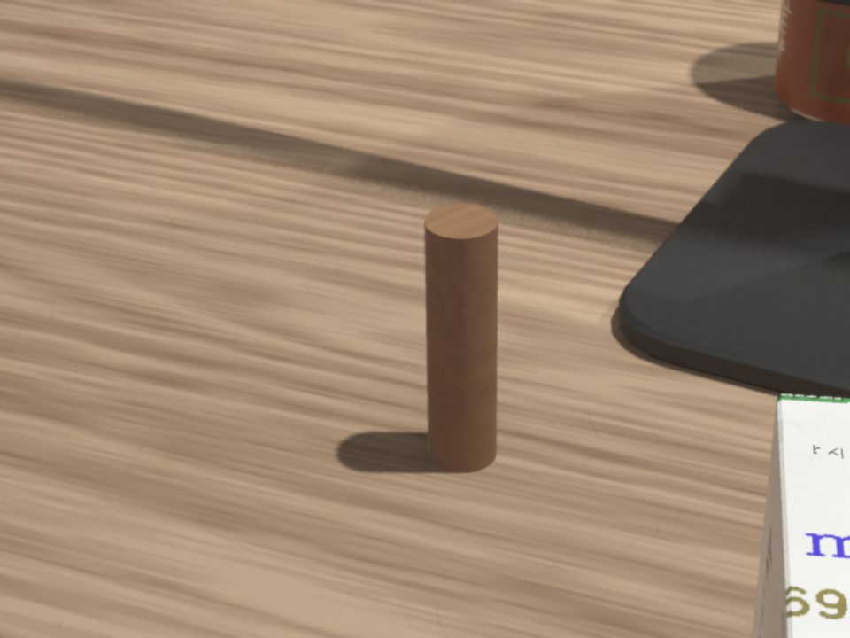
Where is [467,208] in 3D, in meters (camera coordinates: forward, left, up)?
(0.475, -0.011, 0.029)

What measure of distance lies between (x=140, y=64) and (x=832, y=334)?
13.12 inches

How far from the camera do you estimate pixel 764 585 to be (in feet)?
1.214

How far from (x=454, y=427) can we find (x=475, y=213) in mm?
60

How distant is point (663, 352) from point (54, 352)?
0.608 ft

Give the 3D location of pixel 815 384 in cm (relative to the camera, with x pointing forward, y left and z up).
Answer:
(52.1, -11.2, -1.9)

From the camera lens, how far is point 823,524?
1.083 feet

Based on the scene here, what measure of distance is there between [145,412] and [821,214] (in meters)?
0.235

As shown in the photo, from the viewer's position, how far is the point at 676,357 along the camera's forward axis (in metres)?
0.540

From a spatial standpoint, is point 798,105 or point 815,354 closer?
point 815,354

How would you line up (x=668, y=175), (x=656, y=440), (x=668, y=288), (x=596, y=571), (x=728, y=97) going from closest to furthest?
(x=596, y=571) < (x=656, y=440) < (x=668, y=288) < (x=668, y=175) < (x=728, y=97)

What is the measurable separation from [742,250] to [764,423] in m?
0.084

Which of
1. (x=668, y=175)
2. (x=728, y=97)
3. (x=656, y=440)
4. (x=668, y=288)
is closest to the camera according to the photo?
(x=656, y=440)

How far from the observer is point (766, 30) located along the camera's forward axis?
2.516 ft

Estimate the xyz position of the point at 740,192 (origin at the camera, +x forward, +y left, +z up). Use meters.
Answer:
(0.618, -0.108, 0.043)

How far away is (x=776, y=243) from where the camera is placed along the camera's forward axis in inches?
23.12

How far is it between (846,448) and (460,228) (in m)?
0.144

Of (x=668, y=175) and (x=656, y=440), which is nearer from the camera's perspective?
(x=656, y=440)

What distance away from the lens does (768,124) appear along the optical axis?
2.256 ft

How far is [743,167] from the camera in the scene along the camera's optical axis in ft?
2.083

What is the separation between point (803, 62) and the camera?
67.5 centimetres

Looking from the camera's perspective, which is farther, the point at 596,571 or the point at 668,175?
the point at 668,175

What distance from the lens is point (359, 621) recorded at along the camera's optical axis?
0.447 meters
